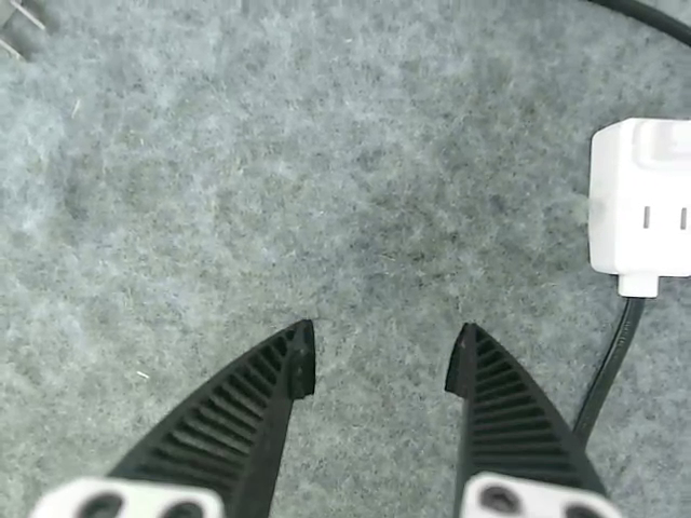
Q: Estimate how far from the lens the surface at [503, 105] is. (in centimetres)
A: About 16.8 centimetres
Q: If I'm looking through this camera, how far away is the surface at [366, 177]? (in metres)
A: About 0.168 metres
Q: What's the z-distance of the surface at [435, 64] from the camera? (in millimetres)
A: About 168 millimetres
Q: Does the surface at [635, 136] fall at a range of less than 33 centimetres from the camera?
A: Yes
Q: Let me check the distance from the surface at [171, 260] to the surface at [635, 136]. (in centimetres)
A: About 15.5 centimetres
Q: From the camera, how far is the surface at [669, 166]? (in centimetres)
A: About 15.2 centimetres
